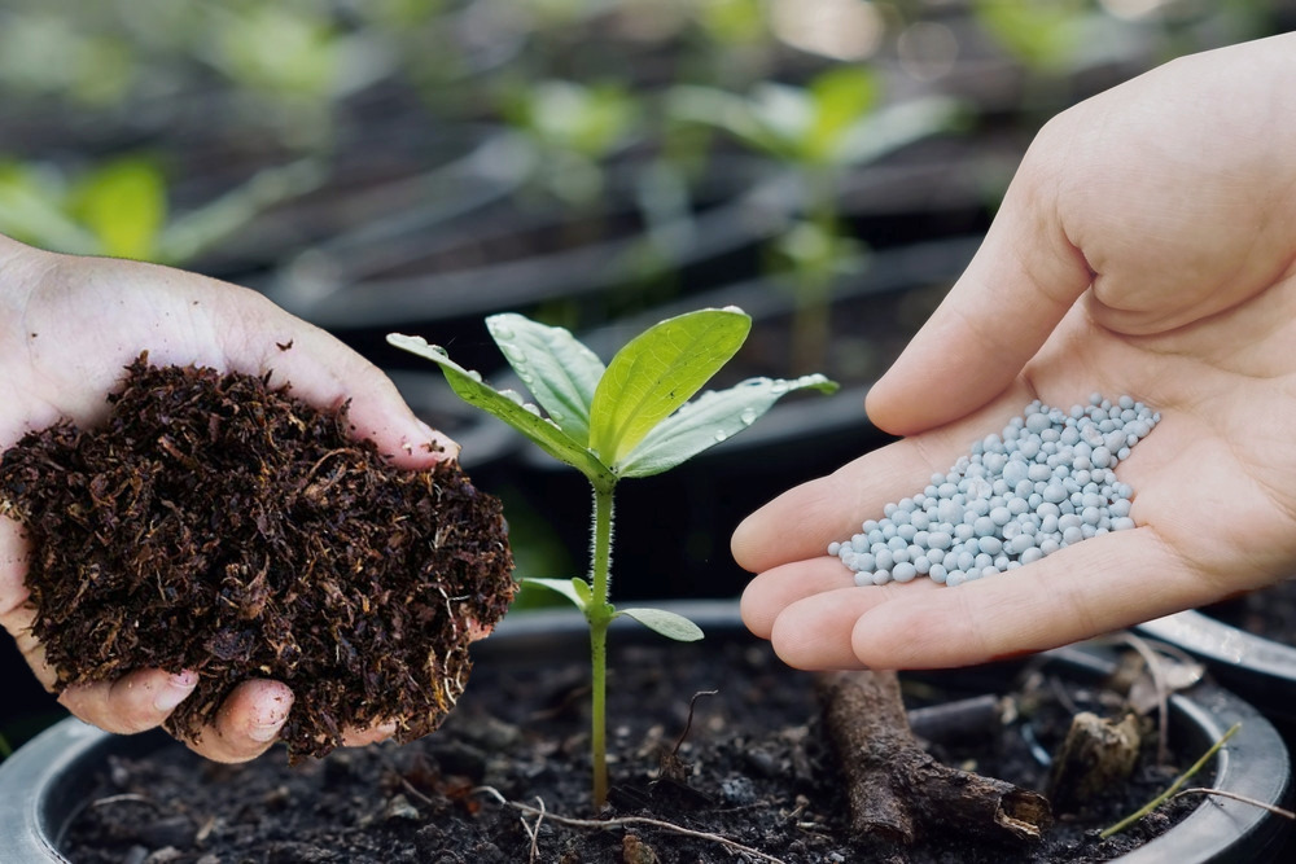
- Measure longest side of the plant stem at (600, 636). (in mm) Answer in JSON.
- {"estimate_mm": 61}
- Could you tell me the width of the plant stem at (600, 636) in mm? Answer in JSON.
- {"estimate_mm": 3}
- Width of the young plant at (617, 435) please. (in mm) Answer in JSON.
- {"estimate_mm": 85}
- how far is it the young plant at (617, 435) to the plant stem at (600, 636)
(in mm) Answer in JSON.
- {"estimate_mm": 40}
